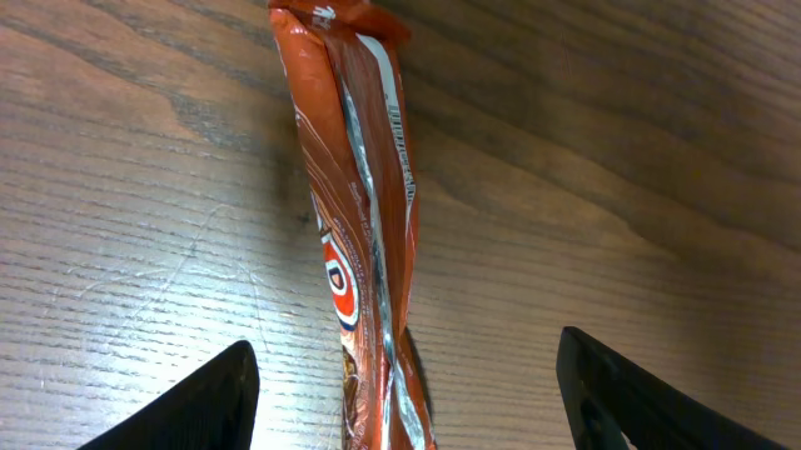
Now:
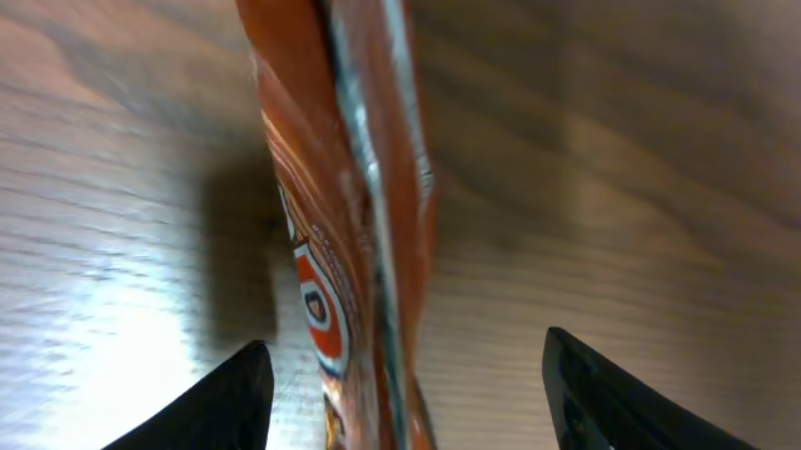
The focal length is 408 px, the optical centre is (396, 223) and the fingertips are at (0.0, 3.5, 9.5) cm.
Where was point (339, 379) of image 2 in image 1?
[352, 331]
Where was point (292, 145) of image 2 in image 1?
[320, 166]
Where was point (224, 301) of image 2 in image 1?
[272, 274]
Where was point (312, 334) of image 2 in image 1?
[333, 298]
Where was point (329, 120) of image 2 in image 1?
[343, 151]
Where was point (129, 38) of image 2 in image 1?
[216, 95]
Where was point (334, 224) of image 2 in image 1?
[348, 217]
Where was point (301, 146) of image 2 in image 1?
[326, 166]
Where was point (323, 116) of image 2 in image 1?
[339, 149]
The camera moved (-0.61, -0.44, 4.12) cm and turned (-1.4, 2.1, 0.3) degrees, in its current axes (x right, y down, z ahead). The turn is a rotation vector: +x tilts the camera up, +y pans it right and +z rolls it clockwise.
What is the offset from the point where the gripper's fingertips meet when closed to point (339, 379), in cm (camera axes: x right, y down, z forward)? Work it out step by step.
In image 1: (352, 331)
Lens distortion: small
With the camera's turn undone = (352, 331) rotated by (1.4, -2.1, -0.3) degrees = (338, 321)
Parallax in y = 321 - 379 = -58 px
Pixels from centre = 321 - 223 = 98 px
Depth = (focal length × move down - pixels from centre × move ahead) / parallax = (408 × (-0.44) - 98 × 4.12) / (-58) = (-179.52 - 403.76) / (-58) = -583.28 / (-58) = 10.1 cm
Right of the camera = (x - centre x) × depth / focal length = (339 - 396) × 10.1 / 408 = -1.4 cm
Down from the camera = (y - centre y) × depth / focal length = (379 - 223) × 10.1 / 408 = 3.9 cm
From the fingertips = (right, down, depth) - fingertips = (-1.4, 3.9, 10.1) - (0.0, 3.5, 9.5) = (-1.4, 0.4, 0.6) cm
Between the fingers? yes
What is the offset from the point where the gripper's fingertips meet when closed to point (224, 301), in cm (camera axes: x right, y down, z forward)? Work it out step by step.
In image 1: (272, 274)
Lens distortion: small
With the camera's turn undone = (272, 274) rotated by (1.4, -2.1, -0.3) degrees = (256, 265)
Parallax in y = 265 - 301 = -36 px
Pixels from centre = 265 - 223 = 42 px
Depth = (focal length × move down - pixels from centre × move ahead) / parallax = (408 × (-0.44) - 42 × 4.12) / (-36) = (-179.52 - 173.04) / (-36) = -352.56 / (-36) = 9.8 cm
Right of the camera = (x - centre x) × depth / focal length = (224 - 396) × 9.8 / 408 = -4.1 cm
Down from the camera = (y - centre y) × depth / focal length = (301 - 223) × 9.8 / 408 = 1.9 cm
From the fingertips = (right, down, depth) - fingertips = (-4.1, 1.9, 9.8) - (0.0, 3.5, 9.5) = (-4.1, -1.6, 0.3) cm
Between the fingers? maybe
